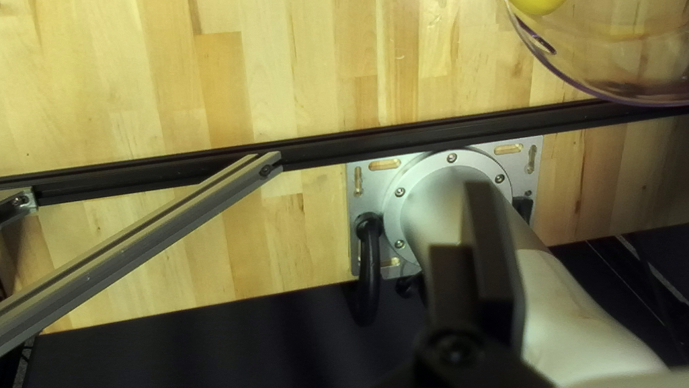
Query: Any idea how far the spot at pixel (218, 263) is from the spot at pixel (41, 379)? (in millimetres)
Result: Straight line: 405 millimetres.
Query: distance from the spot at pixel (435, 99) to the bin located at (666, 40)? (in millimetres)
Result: I'd say 218 millimetres.
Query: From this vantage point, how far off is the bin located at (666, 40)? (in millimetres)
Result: Somewhere near 630 millimetres.
